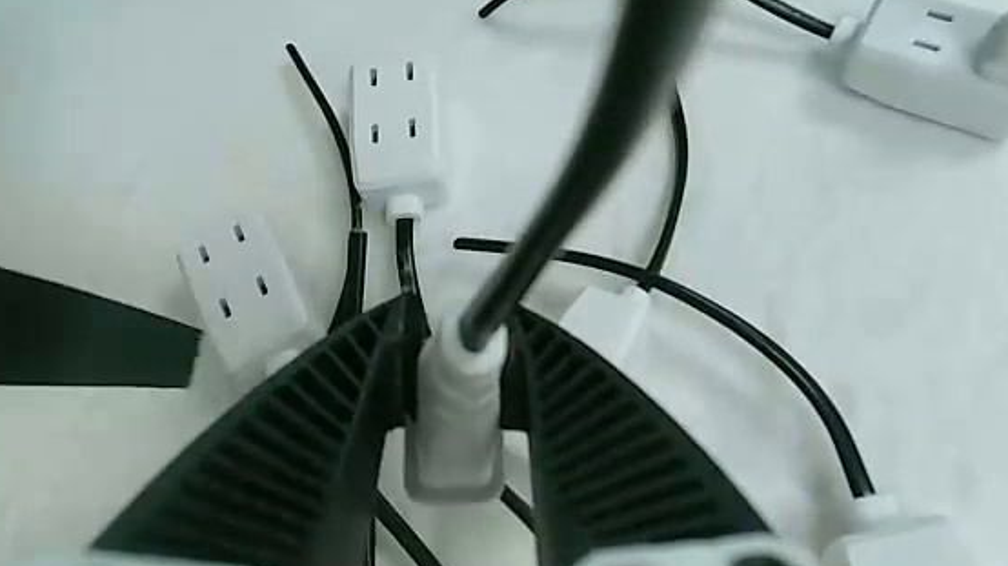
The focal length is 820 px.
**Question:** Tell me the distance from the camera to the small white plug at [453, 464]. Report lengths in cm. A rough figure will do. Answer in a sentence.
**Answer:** From the lens, the small white plug at [453, 464] is about 13 centimeters away.

